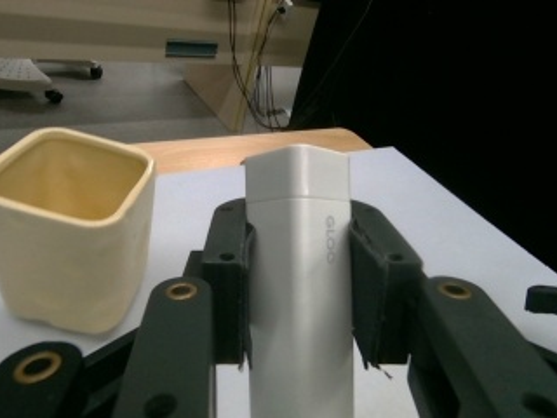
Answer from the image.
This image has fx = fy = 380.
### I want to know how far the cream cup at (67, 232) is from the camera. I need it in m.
0.186 m

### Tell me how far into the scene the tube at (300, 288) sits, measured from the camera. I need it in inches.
3.4 in

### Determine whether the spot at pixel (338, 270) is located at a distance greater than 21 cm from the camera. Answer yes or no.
no

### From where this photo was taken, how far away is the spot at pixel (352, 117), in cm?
165.2 cm

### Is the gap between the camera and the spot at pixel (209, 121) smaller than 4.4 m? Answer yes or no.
yes

